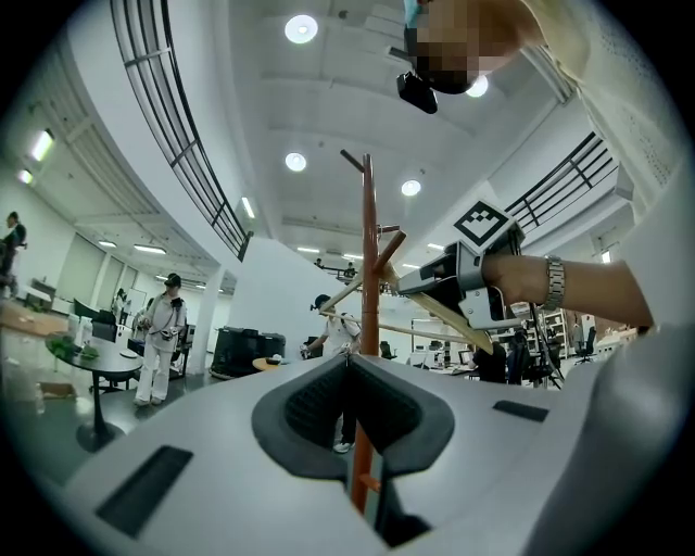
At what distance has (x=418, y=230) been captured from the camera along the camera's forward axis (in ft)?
22.295

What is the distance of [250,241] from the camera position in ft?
15.024

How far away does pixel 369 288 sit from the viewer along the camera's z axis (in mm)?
307

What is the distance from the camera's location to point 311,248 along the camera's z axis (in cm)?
841.6

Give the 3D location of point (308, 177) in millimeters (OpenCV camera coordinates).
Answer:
(-1288, -3329, 4944)

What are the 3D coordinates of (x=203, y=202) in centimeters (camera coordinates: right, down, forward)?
(-276.0, -142.6, 239.4)

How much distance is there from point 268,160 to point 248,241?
105.96 inches

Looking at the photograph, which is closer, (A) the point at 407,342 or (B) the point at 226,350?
(B) the point at 226,350

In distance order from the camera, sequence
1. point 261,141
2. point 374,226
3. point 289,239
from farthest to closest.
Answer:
point 289,239
point 261,141
point 374,226

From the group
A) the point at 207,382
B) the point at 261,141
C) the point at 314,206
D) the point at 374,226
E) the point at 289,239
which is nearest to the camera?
the point at 374,226

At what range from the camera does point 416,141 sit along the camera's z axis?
370.7 cm

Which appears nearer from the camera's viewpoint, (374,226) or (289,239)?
(374,226)

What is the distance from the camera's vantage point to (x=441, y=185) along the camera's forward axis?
4759 mm

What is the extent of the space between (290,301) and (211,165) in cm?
365.0

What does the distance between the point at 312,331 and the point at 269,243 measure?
2919 mm

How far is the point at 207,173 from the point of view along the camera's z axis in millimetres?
2328

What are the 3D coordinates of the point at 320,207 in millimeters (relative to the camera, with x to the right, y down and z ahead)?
(-1044, -2714, 6149)

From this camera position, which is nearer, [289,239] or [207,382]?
[207,382]

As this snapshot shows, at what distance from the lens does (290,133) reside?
3625mm

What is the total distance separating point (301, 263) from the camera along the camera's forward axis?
15.560ft

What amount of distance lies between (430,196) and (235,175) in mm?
6291

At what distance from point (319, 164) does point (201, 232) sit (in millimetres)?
3934

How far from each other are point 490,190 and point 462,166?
3.862 feet
